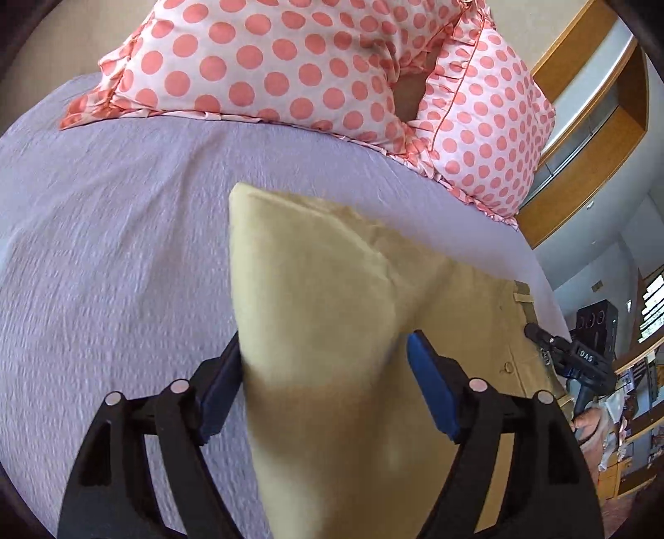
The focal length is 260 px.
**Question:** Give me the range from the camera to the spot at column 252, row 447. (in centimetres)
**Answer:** Relative to the camera, the spot at column 252, row 447 sits at a depth of 8.9 cm.

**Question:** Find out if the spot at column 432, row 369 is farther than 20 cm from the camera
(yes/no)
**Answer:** No.

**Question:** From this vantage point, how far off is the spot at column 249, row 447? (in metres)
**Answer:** The distance from the camera to the spot at column 249, row 447 is 0.089 m.

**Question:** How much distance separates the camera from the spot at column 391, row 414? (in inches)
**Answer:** From the viewpoint of this photo, the spot at column 391, row 414 is 4.6 in away.

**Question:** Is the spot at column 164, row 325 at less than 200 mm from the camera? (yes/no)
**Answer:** Yes.

